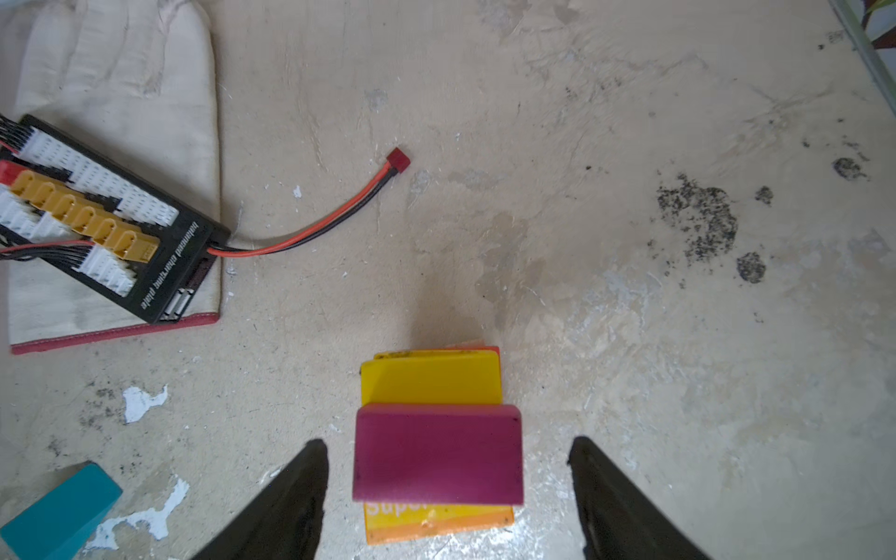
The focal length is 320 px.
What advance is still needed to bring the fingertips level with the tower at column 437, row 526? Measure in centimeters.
~0.6 cm
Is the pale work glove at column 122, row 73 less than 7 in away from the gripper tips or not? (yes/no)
no
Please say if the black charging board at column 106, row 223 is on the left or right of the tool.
left
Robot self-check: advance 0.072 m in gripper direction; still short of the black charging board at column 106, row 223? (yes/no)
yes
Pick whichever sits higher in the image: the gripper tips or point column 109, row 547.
the gripper tips
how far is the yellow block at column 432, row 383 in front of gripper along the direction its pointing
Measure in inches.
~1.4 in
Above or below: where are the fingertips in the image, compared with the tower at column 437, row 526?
above
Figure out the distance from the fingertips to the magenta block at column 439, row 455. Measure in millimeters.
~19 mm
